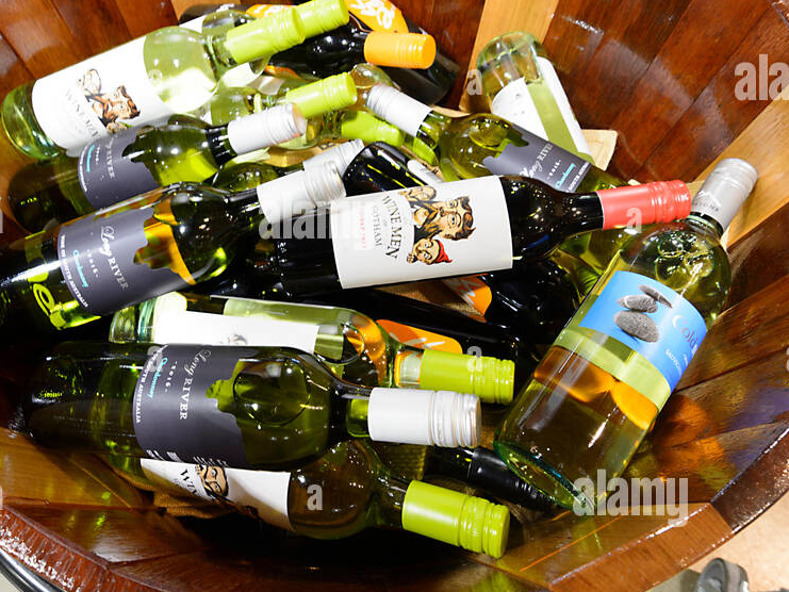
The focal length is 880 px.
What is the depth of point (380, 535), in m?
0.595
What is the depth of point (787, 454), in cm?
44.2
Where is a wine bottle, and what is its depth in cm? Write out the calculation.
Pixel: (224, 407)
Opposite edges: (29, 395), (477, 420)
Size in the image = sqrt((477 - 29)^2 + (420 - 395)^2) = 449 px
True size: about 27.5 cm
Depth = focal length * true size / size in the image = 880 * 27.5 / 449 = 53.9 cm
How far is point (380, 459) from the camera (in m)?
0.594
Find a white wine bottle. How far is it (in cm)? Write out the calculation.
Pixel: (317, 338)
Opposite edges: (116, 313), (511, 379)
Size in the image = sqrt((511 - 116)^2 + (379 - 313)^2) = 400 px
True size: about 27.4 cm
Depth = focal length * true size / size in the image = 880 * 27.4 / 400 = 60.3 cm
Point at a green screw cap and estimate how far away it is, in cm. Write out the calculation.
Pixel: (456, 518)
Opposite edges: (404, 499), (508, 536)
Size in the image = sqrt((508 - 404)^2 + (536 - 499)^2) = 110 px
True size: about 6.2 cm
Depth = focal length * true size / size in the image = 880 * 6.2 / 110 = 49.6 cm
